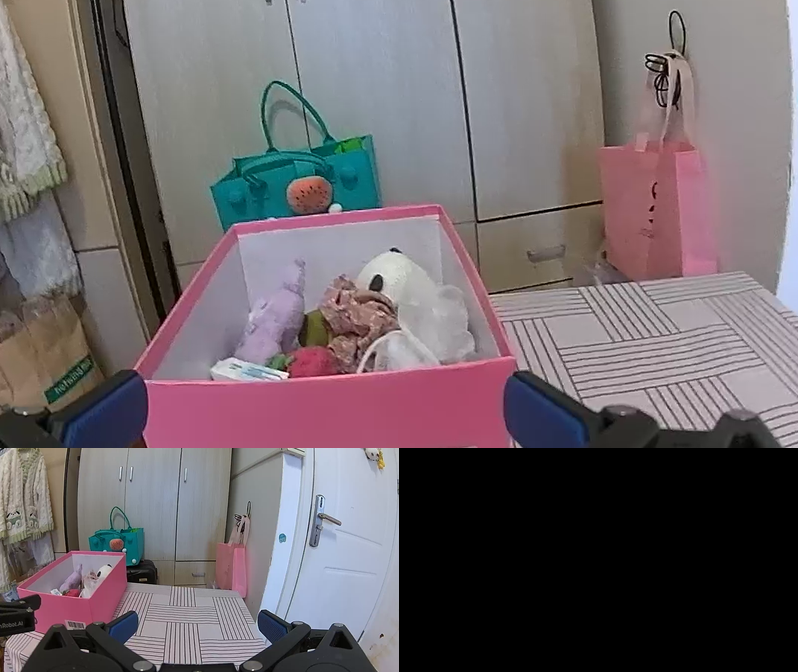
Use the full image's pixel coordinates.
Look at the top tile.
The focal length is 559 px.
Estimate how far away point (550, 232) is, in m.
1.273
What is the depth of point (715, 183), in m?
0.769
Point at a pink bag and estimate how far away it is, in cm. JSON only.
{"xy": [657, 211], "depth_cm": 86.7}
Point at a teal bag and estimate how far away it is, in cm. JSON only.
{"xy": [239, 197], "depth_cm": 102.1}
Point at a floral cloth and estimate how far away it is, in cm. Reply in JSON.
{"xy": [355, 319], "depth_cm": 41.8}
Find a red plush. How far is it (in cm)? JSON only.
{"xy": [314, 361], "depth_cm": 41.3}
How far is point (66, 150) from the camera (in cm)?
129.5
